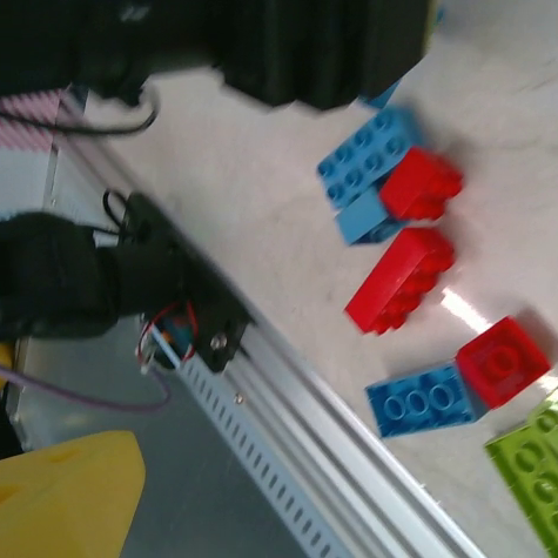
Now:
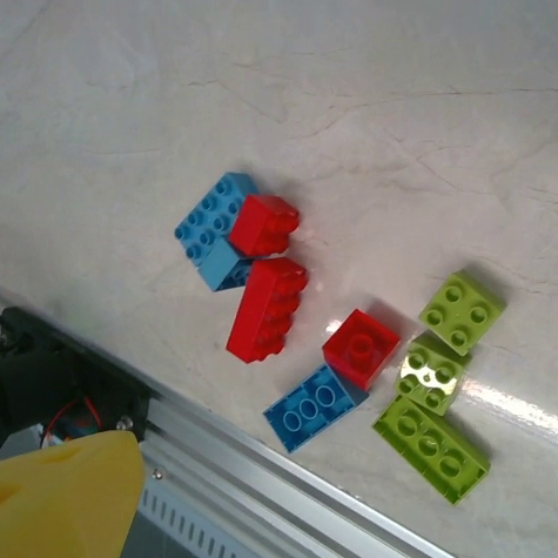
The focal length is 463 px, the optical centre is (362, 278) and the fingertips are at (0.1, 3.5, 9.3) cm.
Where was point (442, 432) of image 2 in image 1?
out of view
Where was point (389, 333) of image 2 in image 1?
[538, 354]
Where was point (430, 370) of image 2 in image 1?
out of view
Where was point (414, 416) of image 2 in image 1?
[536, 451]
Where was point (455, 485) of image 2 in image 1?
out of view
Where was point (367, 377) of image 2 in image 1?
[497, 396]
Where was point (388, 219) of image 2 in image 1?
out of view
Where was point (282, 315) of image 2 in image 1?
[415, 292]
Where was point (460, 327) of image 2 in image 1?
out of view
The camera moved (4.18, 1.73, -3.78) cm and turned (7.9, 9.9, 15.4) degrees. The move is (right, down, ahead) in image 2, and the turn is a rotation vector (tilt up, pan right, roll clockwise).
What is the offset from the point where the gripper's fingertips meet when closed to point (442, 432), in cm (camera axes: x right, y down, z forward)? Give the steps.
Same point in image 1: out of view, so can't triangulate
Depth ≈ 25.5 cm
Right of the camera = (x - centre x) * depth / focal length = (442 - 362) * 25.5 / 463 = 4.4 cm
Down from the camera = (y - centre y) * depth / focal length = (432 - 278) * 25.5 / 463 = 8.5 cm
From the fingertips = (right, down, depth) - fingertips = (4.4, 8.5, 25.5) - (0.1, 3.5, 9.3) = (4.3, 5.0, 16.2) cm
If I closed now, would that point be between the fingertips? no
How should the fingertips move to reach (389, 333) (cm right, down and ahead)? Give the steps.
Same point in image 1: (538, 354)
Lens distortion: small
Without the rotation = (538, 354) rotated by (-7.9, -9.9, -15.4) degrees = (477, 377)
Disparity in x = 477 - 389 = 88 px
Pixels from centre = 477 - 362 = 115 px
Depth = (focal length * move right - pixels from centre * move ahead) / disparity = (463 * 4.18 - 115 * (-3.78)) / 88 = (1935.34 - (-434.7)) / 88 = 2370.04 / 88 = 26.9 cm
Right of the camera = (x - centre x) * depth / focal length = (389 - 362) * 26.9 / 463 = 1.6 cm
Down from the camera = (y - centre y) * depth / focal length = (333 - 278) * 26.9 / 463 = 3.2 cm
From the fingertips = (right, down, depth) - fingertips = (1.6, 3.2, 26.9) - (0.1, 3.5, 9.3) = (1.5, -0.3, 17.6) cm
If I closed now, would that point be between the fingertips? no
